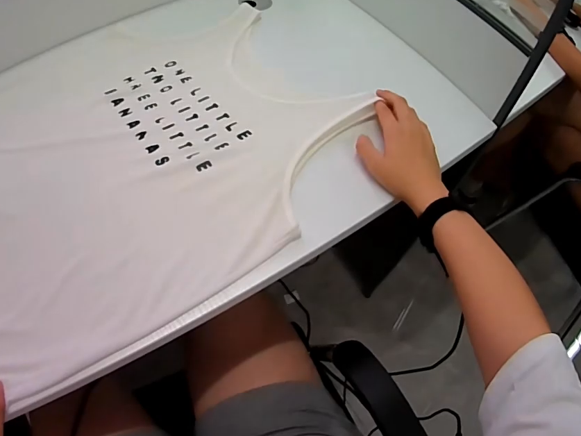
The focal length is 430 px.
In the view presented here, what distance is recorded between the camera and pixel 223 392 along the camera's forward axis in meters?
0.524

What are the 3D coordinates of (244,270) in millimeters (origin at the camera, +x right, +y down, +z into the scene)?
(-46, 52, 425)

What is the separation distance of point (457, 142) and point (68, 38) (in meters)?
0.657

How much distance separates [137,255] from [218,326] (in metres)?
0.236

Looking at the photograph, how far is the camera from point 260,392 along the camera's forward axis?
51.6 cm

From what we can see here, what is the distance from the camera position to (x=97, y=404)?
50.2cm

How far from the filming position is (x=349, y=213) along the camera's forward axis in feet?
1.565

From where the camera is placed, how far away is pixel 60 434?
44.8cm

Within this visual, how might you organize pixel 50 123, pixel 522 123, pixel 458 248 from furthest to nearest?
pixel 522 123 > pixel 50 123 > pixel 458 248

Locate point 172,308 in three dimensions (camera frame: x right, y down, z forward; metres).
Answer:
(-0.112, 0.088, 0.395)

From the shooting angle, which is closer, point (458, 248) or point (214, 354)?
point (458, 248)

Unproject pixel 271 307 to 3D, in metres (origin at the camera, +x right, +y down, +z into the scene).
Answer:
(-0.027, 0.134, 0.632)

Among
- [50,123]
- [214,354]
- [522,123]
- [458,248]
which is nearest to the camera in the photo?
[458,248]

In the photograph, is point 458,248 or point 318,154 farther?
point 318,154

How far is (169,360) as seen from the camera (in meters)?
0.611

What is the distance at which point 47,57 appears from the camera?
54.2cm

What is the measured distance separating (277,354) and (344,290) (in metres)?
0.728

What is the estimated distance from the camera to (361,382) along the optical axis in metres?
0.479

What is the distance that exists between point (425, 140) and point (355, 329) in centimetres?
87.6

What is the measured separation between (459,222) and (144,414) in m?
0.493

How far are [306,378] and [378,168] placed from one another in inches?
11.58

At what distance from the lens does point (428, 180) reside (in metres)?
0.461
